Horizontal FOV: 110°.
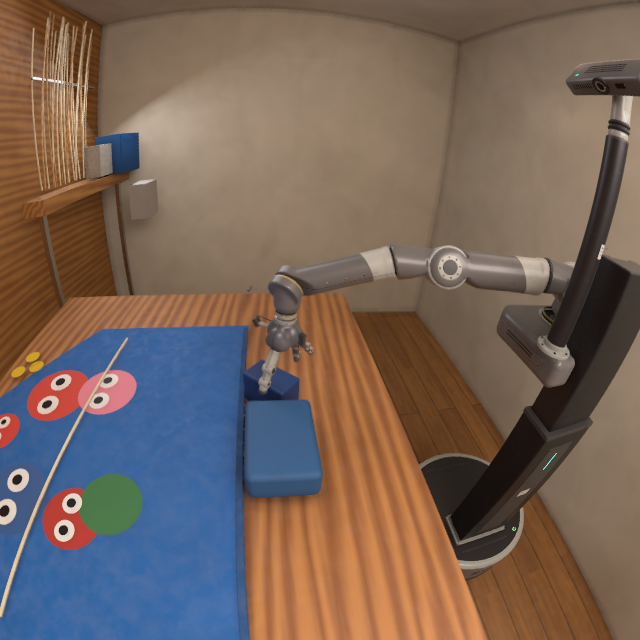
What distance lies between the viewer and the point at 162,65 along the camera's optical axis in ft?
5.690

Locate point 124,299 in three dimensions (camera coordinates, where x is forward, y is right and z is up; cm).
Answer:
(148.1, -98.8, 10.4)

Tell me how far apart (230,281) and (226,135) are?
120.2 cm

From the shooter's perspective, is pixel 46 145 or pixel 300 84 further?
pixel 300 84

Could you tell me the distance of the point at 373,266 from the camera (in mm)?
760

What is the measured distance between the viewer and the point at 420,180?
2.508 m

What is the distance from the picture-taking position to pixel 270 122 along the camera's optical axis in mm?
2123

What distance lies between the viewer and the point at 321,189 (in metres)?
2.452

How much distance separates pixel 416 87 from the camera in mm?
2088

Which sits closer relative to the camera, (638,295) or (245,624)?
(245,624)

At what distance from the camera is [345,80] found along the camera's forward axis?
2018 millimetres

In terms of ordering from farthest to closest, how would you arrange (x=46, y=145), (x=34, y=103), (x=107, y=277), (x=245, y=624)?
(x=107, y=277) > (x=46, y=145) > (x=34, y=103) > (x=245, y=624)

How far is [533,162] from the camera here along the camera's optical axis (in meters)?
1.474

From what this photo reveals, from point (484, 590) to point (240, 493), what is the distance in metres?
1.245

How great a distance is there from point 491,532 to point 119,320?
184.1cm

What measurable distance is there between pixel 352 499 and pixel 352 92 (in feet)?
8.298

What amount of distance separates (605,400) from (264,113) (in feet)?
8.904

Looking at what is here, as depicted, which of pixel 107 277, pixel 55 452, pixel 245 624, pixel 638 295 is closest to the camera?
pixel 245 624

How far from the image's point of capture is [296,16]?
1696mm

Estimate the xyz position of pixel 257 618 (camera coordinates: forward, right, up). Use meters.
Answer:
(0.457, -0.122, -0.584)

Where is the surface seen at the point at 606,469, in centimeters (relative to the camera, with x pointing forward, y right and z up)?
(100.9, 131.0, -68.3)

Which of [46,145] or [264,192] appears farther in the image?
[264,192]

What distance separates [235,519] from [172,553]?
16.9 centimetres
